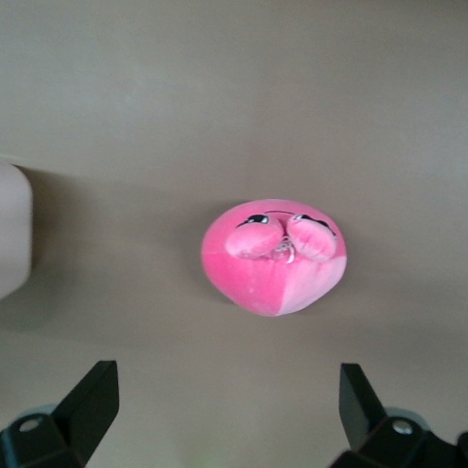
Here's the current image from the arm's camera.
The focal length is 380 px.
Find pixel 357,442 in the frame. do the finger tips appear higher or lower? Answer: higher
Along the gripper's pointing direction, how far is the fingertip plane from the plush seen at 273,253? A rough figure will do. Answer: approx. 0.24 metres
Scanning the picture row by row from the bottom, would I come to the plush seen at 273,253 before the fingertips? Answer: no
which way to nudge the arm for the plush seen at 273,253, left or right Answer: right
